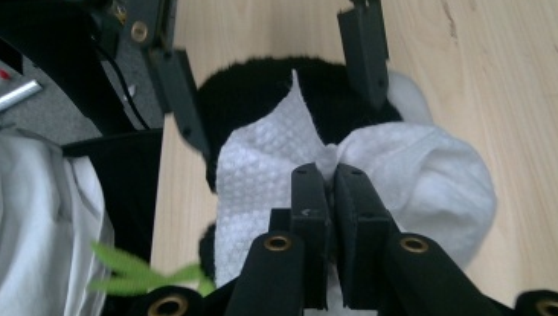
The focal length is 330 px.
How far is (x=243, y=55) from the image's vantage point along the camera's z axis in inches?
12.26

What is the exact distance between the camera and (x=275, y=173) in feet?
0.39

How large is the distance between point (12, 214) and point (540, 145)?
1.455ft

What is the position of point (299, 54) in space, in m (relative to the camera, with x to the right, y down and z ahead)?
(0.019, -0.095, 0.305)

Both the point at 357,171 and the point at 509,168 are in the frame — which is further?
the point at 509,168

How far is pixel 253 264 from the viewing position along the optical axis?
6.3 cm

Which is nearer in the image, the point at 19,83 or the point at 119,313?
the point at 119,313

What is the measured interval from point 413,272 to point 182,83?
4.07 inches

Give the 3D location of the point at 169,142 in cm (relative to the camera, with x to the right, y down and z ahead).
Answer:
(-9.2, -1.3, 28.4)

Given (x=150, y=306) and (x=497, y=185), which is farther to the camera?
(x=497, y=185)

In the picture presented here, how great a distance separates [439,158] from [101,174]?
1.210 ft

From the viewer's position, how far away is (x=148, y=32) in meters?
0.12

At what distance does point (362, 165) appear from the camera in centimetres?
12.0

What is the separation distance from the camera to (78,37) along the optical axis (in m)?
0.39

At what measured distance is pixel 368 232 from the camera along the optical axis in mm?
71

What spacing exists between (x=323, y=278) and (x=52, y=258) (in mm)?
307

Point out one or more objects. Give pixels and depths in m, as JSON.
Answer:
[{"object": "white textured wipe", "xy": [427, 180], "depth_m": 0.115}]

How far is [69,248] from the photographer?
0.31 metres
